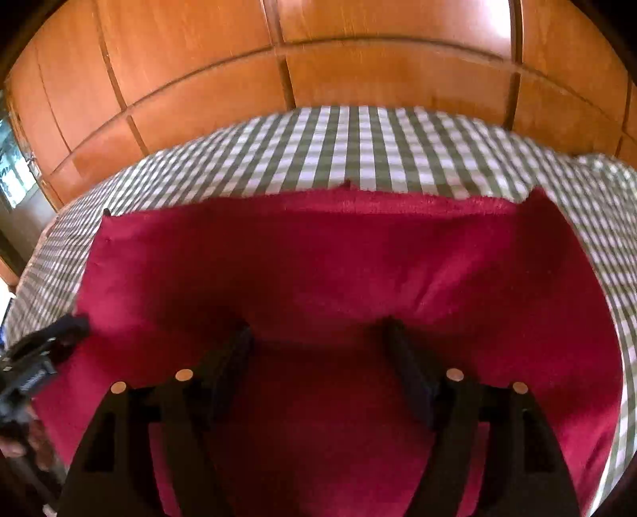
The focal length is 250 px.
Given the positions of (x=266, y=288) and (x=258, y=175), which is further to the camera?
(x=258, y=175)

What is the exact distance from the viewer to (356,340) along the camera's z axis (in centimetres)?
11.0

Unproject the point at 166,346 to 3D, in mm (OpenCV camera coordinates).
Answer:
(-85, 45, 115)

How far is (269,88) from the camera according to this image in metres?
0.322

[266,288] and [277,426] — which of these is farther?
[266,288]

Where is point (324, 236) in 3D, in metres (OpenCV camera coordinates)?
(0.006, -0.018, 0.132)

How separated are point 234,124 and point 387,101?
0.878ft

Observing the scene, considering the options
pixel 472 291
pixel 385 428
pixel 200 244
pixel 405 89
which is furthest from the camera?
pixel 405 89

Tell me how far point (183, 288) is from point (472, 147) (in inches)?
13.06

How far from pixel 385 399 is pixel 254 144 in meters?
0.314

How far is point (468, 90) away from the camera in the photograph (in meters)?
0.257

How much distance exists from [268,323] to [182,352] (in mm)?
53

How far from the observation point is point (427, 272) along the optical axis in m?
0.114

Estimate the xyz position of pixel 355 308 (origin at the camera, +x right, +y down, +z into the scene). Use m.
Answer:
(0.020, 0.019, 0.114)

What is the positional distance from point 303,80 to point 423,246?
35.8 cm

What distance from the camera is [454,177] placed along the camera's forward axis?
0.652 feet

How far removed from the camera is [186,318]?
0.124 meters

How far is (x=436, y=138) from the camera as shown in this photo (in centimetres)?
24.2

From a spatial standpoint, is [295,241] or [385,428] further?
[295,241]

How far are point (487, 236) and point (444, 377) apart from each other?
95mm

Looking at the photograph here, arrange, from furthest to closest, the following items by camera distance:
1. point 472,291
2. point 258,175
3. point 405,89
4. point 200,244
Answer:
point 405,89 > point 258,175 > point 200,244 > point 472,291

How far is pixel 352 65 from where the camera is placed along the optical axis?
27.5cm

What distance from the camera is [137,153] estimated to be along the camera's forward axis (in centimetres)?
42.5
